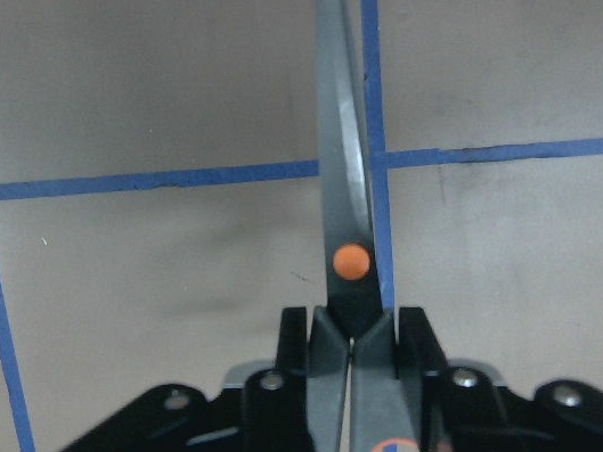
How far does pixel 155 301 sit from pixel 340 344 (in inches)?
8.40

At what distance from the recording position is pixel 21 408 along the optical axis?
0.35 meters

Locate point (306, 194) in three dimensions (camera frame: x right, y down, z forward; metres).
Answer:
(0.003, -0.019, 0.324)

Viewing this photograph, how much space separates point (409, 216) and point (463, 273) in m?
0.05

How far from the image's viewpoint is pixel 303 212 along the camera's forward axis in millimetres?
326

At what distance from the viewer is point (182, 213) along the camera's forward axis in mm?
323

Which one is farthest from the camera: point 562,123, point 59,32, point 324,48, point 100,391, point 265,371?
point 100,391

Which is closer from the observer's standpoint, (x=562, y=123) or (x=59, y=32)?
(x=59, y=32)

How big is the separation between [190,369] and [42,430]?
0.10 m

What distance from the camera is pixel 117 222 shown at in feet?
1.06

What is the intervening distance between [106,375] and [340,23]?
28.5 cm

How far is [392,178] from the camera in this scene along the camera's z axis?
0.32m

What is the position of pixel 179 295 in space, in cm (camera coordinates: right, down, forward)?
(-7.6, 4.3, 33.5)

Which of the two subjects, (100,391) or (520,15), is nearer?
(520,15)

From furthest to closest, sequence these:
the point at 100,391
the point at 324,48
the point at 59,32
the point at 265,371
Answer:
the point at 100,391
the point at 59,32
the point at 324,48
the point at 265,371

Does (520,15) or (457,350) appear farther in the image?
(457,350)

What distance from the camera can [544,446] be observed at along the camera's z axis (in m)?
0.10

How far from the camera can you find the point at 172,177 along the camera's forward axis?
318mm

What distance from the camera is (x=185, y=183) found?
319 mm

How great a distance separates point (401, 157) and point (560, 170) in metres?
0.10

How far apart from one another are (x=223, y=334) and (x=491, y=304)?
0.17m

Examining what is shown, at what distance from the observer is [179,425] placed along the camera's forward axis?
103mm

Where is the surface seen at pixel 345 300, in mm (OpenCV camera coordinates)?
(13, 21, 152)
